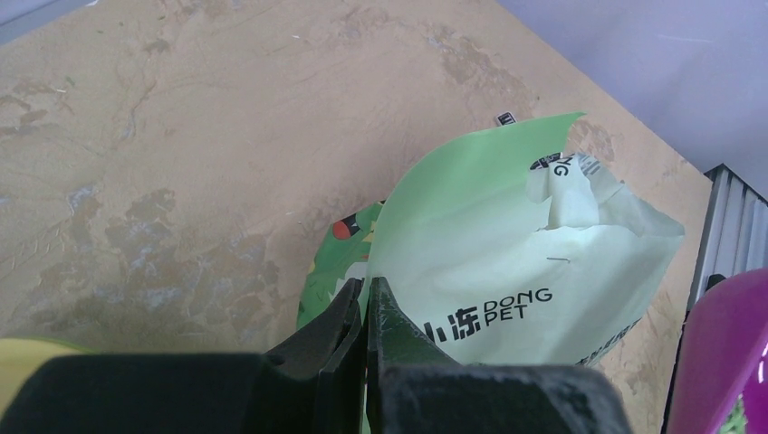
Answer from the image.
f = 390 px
How much left-right adjustment before the fingers are lined up with the purple scoop at <734, 332>? (in millimetres)

To line the gripper up with the purple scoop at <734, 332>, it needs to move 112mm right.

